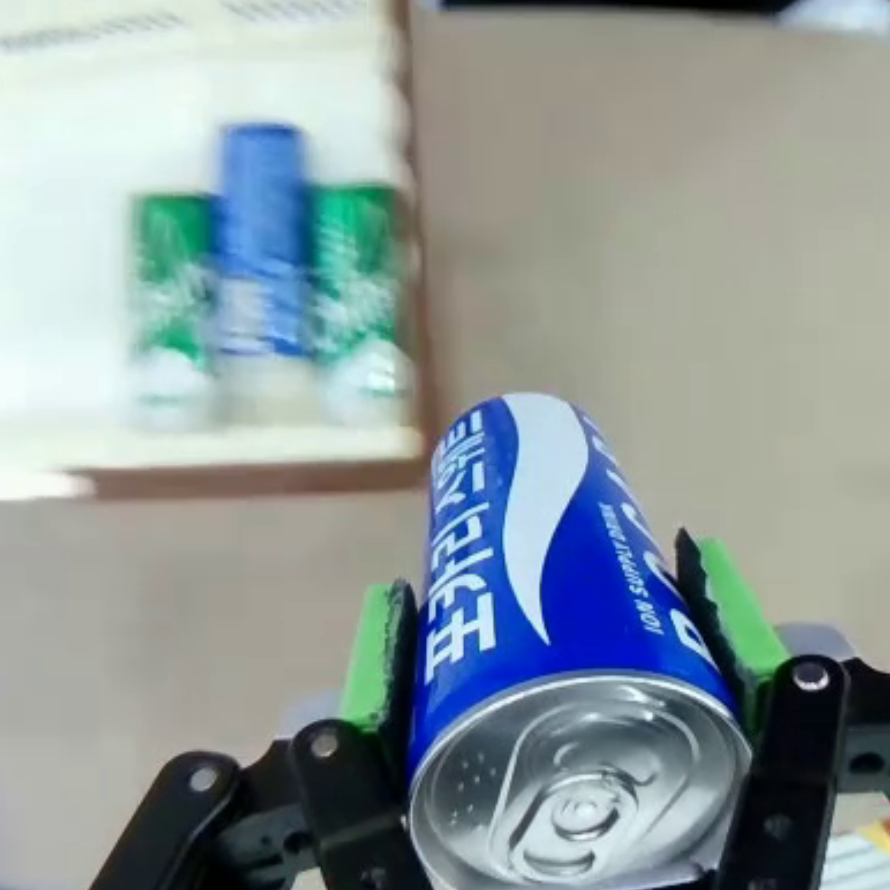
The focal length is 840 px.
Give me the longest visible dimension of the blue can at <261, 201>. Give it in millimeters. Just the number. 128
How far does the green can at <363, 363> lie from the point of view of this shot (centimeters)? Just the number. 45.0
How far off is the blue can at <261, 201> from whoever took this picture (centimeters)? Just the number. 43.8
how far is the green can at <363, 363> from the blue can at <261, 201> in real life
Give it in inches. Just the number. 4.1
